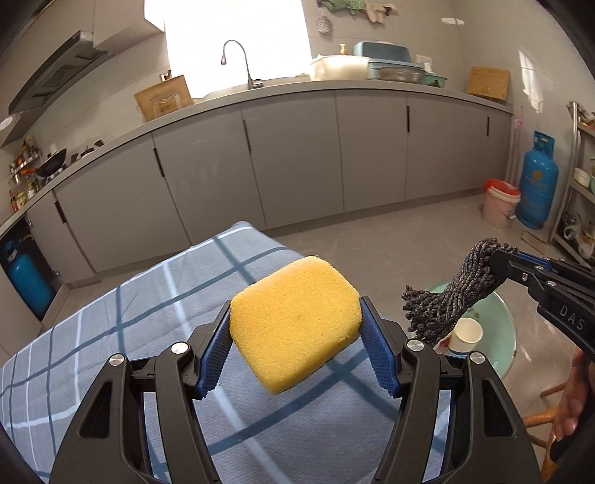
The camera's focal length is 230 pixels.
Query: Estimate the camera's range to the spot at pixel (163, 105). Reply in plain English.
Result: Approximately 105.6 cm.
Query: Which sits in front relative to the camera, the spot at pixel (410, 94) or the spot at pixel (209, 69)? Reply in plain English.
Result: Looks like the spot at pixel (410, 94).
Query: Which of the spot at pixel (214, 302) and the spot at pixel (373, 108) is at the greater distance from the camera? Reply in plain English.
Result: The spot at pixel (373, 108) is the farther one.
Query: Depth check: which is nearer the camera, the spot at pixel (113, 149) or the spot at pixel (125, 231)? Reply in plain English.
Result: The closer one is the spot at pixel (113, 149).
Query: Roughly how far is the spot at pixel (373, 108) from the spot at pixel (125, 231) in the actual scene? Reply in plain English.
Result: ~143.8 cm
